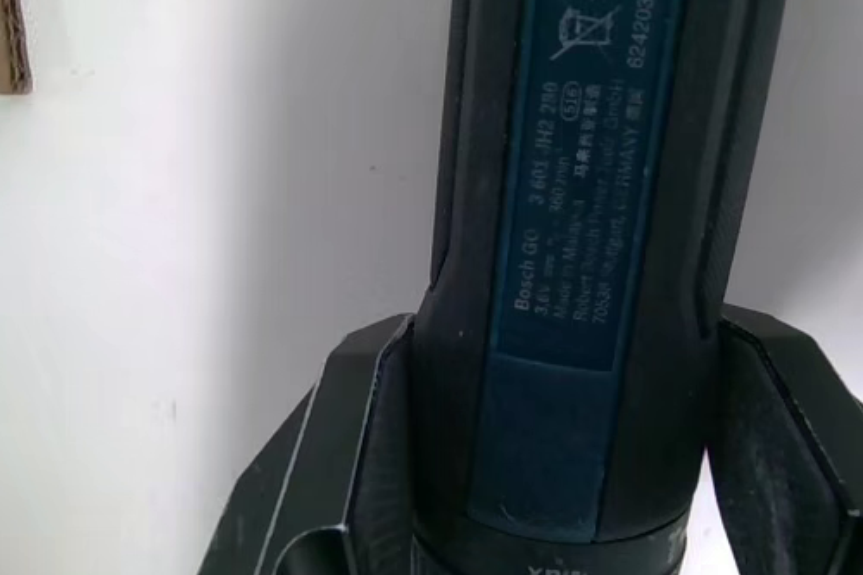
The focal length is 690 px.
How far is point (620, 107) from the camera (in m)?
0.06
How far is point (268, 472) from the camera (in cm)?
6.4
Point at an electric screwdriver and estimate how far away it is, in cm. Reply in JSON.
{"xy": [617, 16], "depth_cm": 6.2}
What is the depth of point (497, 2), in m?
0.06
